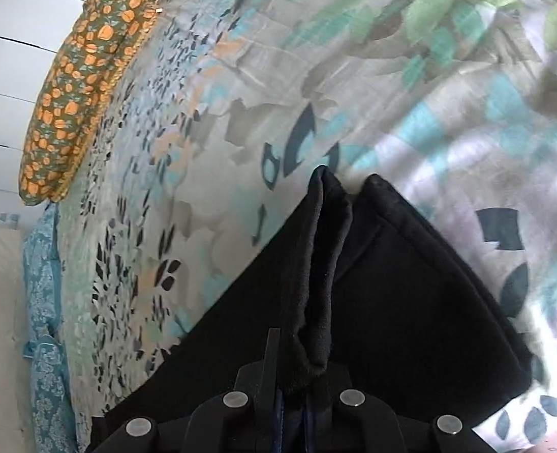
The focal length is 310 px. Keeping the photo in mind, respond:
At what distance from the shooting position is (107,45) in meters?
0.761

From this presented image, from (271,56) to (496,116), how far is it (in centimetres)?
23.3

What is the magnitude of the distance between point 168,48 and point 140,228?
15.42 inches

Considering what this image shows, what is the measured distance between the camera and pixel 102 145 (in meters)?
0.820

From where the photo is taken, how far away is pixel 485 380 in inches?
3.88

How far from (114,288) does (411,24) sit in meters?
0.582

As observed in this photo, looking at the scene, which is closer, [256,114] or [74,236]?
[256,114]

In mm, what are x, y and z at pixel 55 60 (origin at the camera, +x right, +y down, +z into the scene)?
(-811, -628, 806)

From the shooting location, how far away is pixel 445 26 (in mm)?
154

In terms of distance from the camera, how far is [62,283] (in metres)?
0.971

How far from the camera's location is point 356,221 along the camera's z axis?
6.44 inches

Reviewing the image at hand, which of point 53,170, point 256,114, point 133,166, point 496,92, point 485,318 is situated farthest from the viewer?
point 53,170

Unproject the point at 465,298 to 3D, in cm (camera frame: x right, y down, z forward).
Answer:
(8.2, 3.0, 11.7)

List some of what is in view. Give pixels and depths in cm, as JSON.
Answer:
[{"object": "orange-patterned pillow", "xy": [82, 75], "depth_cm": 78.9}, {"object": "pants", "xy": [412, 314], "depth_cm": 13.4}, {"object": "blue patterned cushion", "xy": [44, 314], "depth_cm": 97.7}, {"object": "bedspread", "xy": [438, 60], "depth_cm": 15.7}]

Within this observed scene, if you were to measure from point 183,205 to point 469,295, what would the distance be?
30.8 centimetres

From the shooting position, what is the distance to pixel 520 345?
98mm

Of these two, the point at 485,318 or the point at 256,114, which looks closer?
the point at 485,318

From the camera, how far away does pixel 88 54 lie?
750 millimetres
